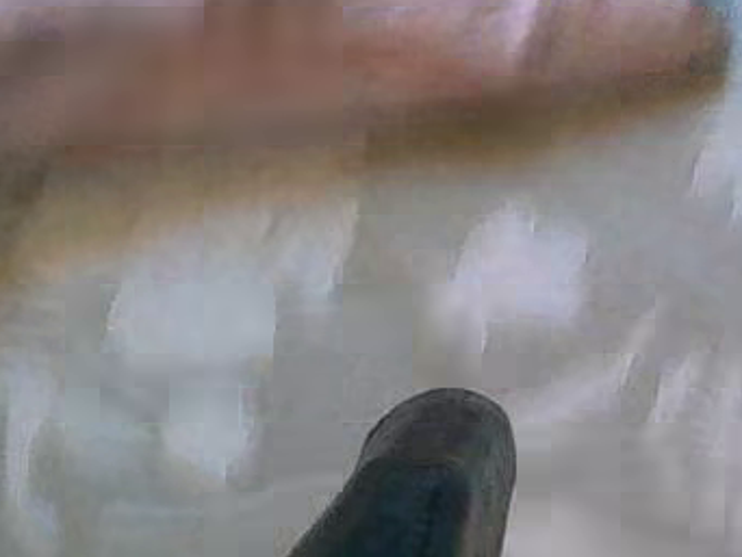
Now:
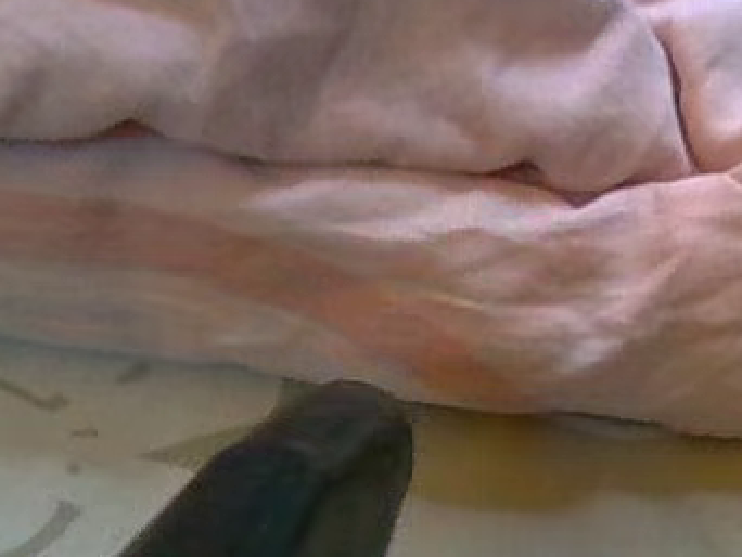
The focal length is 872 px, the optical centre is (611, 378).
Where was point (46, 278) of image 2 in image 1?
[245, 110]
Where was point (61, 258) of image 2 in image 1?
[250, 96]
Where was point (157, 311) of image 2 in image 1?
[297, 113]
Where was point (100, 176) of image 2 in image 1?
[257, 43]
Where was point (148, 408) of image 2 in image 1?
[307, 175]
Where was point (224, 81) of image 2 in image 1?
out of view
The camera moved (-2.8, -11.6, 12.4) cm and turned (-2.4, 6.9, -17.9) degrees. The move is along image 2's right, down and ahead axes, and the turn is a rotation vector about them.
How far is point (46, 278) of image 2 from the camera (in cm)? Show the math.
In image 1: (245, 110)
Lens distortion: small
Corrected for the turn = (245, 110) rotated by (2.4, -6.9, 17.9) degrees = (225, -70)
Shift in y = -70 - 278 = -348 px
Pixels from centre = -70 - 378 = -448 px
Depth = (focal length × move down - pixels from centre × move ahead) / shift = (872 × (-11.6) - (-448) × 12.4) / (-348) = (-10115.2 - (-5555.2)) / (-348) = -4560 / (-348) = 13.1 cm
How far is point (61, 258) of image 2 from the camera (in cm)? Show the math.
In image 1: (250, 96)
Lens distortion: small
Corrected for the turn = (250, 96) rotated by (2.4, -6.9, 17.9) degrees = (235, -83)
Shift in y = -83 - 258 = -341 px
Pixels from centre = -83 - 378 = -461 px
Depth = (focal length × move down - pixels from centre × move ahead) / shift = (872 × (-11.6) - (-461) × 12.4) / (-341) = (-10115.2 - (-5716.4)) / (-341) = -4398.8 / (-341) = 12.9 cm
